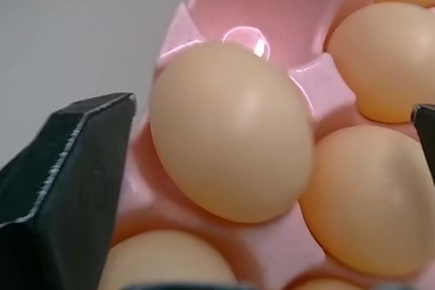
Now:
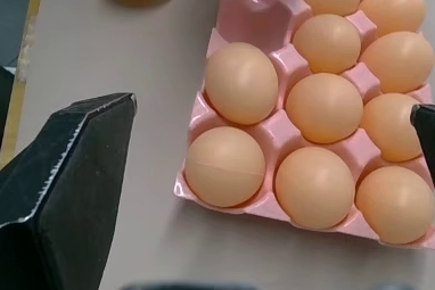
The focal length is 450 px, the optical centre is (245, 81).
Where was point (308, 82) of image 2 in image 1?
[353, 145]
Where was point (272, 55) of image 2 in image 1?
[291, 74]
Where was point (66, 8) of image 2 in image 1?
out of view
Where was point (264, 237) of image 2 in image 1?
out of view
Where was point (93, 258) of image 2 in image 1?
on the gripper
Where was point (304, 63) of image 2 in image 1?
[349, 98]
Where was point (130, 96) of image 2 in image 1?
on the gripper
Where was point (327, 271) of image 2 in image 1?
out of view
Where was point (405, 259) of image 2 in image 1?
out of view
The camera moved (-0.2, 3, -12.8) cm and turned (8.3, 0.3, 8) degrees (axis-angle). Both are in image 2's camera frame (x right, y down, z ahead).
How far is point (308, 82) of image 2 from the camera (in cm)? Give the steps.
In image 1: (353, 145)
Lens distortion: small
With the camera's turn undone = (353, 145) rotated by (-8.3, -0.3, -8) degrees = (366, 197)
Disparity in y = 197 - 82 = 115 px
Pixels from centre = 197 - 81 = 116 px
Depth = (focal length * move down - pixels from centre * move ahead) / disparity = (450 * 3 - 116 * (-12.8)) / 115 = (1350 - (-1484.8)) / 115 = 2834.8 / 115 = 24.7 cm
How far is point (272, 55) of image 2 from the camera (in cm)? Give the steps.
In image 1: (291, 74)
Lens distortion: small
With the camera's turn undone = (291, 74) rotated by (-8.3, -0.3, -8) degrees = (292, 133)
Disparity in y = 133 - 55 = 78 px
Pixels from centre = 133 - 81 = 52 px
Depth = (focal length * move down - pixels from centre * move ahead) / disparity = (450 * 3 - 52 * (-12.8)) / 78 = (1350 - (-665.6)) / 78 = 2015.6 / 78 = 25.8 cm
